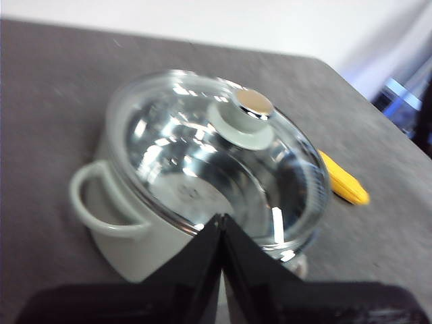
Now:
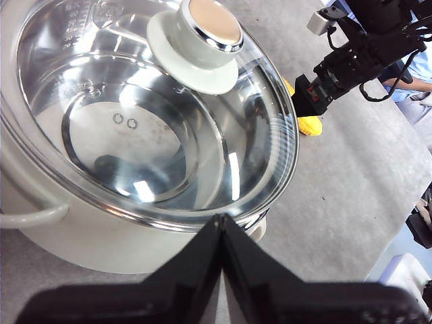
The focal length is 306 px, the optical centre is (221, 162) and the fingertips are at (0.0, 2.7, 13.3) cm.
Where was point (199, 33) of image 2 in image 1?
[242, 109]
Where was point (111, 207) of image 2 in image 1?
[185, 225]
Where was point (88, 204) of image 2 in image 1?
[166, 223]
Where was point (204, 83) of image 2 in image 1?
[247, 142]
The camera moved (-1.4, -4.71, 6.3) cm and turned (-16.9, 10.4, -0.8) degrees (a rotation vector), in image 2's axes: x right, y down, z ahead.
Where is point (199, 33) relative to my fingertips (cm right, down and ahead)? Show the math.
Same point in image 1: (242, 109)
Lens distortion: small
Corrected for the turn = (242, 109) rotated by (16.9, -10.4, 0.8) degrees = (187, 7)
Shift in y = 7 − 33 = -26 px
Pixels from centre = 7 − 162 = -155 px
Depth = (focal length × move down − pixels from centre × move ahead) / shift = (306 × (-4.71) − (-155) × 6.3) / (-26) = (-1441.26 − (-976.5)) / (-26) = -464.76 / (-26) = 17.9 cm
Right of the camera = (x − centre x) × depth / focal length = (199 − 221) × 17.9 / 306 = -1.3 cm
Down from the camera = (y − centre y) × depth / focal length = (33 − 162) × 17.9 / 306 = -7.5 cm
From the fingertips = (right, down, depth) − fingertips = (-1.3, -7.5, 17.9) − (0.0, 2.7, 13.3) = (-1.3, -10.2, 4.6) cm
Would the fingertips close on that exact spot? no
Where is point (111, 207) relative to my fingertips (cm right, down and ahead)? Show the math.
Same point in image 1: (185, 225)
Lens distortion: small
Corrected for the turn = (185, 225) rotated by (16.9, -10.4, 0.8) degrees = (127, 133)
Shift in y = 133 − 207 = -74 px
Pixels from centre = 133 − 162 = -29 px
Depth = (focal length × move down − pixels from centre × move ahead) / shift = (306 × (-4.71) − (-29) × 6.3) / (-74) = (-1441.26 − (-182.7)) / (-74) = -1258.56 / (-74) = 17.0 cm
Right of the camera = (x − centre x) × depth / focal length = (111 − 221) × 17.0 / 306 = -6.1 cm
Down from the camera = (y − centre y) × depth / focal length = (207 − 162) × 17.0 / 306 = 2.5 cm
From the fingertips = (right, down, depth) − fingertips = (-6.1, 2.5, 17.0) − (0.0, 2.7, 13.3) = (-6.1, -0.2, 3.7) cm
Would the fingertips close on that exact spot? no
